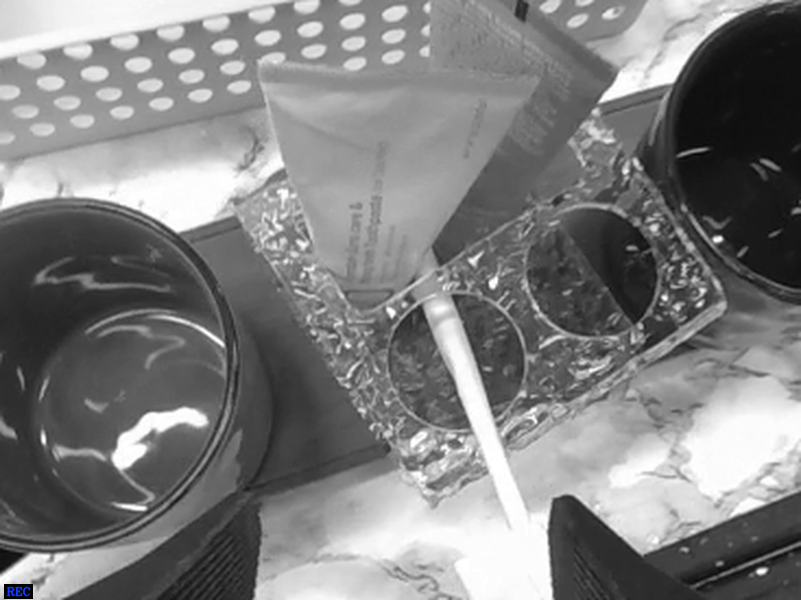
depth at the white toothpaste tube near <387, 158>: 17.5 cm
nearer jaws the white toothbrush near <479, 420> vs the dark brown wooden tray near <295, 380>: The white toothbrush
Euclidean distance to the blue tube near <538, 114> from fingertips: 9.5 cm
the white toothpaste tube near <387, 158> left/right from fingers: Left by 0.4 cm
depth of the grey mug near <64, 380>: 29.0 cm
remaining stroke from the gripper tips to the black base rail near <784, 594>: 7.7 cm
